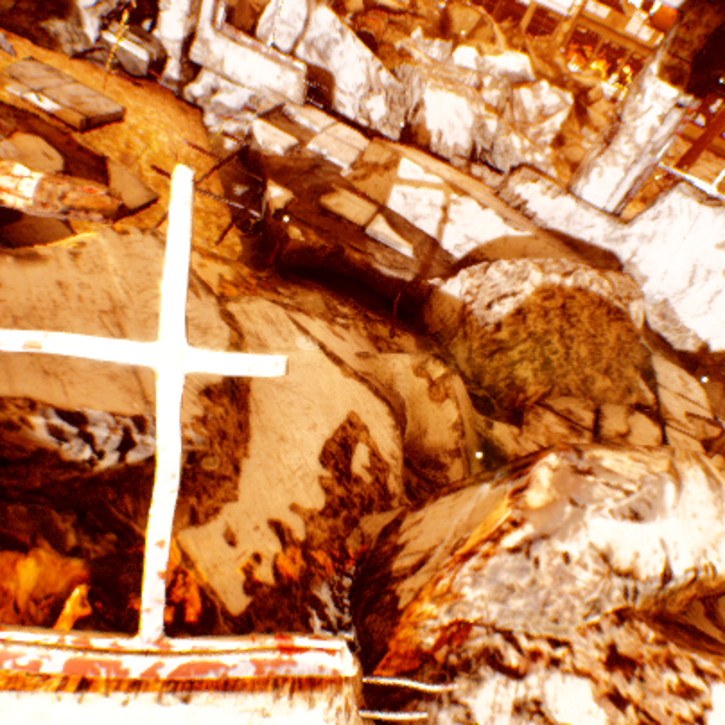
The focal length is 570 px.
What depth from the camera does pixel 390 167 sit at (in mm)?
6008

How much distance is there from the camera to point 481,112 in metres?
8.05

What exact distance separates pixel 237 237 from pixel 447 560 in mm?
4392

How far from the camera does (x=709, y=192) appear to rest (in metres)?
5.99

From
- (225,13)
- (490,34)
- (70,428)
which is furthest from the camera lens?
(490,34)

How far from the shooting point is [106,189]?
124 inches

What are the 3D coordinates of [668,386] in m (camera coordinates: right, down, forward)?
(2.66, 0.20, 5.04)

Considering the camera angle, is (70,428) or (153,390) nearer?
(70,428)

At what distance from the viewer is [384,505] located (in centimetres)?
290

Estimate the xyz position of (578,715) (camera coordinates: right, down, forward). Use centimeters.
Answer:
(65, 107, 176)

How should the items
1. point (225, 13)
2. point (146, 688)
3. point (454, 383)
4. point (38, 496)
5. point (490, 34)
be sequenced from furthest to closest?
point (490, 34) > point (225, 13) > point (454, 383) > point (38, 496) > point (146, 688)

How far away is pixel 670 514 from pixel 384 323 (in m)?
2.82

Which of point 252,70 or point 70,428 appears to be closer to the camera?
point 70,428

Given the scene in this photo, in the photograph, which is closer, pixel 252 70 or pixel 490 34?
pixel 252 70

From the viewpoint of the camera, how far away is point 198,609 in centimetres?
212

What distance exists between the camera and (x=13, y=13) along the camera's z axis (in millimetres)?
5780

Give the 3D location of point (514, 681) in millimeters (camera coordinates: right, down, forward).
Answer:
(473, 995, 1816)

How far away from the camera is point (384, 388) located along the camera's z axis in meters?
3.59

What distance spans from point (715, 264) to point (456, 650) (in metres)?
5.01

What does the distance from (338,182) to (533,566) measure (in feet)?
15.3

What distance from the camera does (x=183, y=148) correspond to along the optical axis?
6121 millimetres

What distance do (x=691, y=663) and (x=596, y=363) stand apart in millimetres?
2897

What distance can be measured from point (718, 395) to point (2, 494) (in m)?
6.43
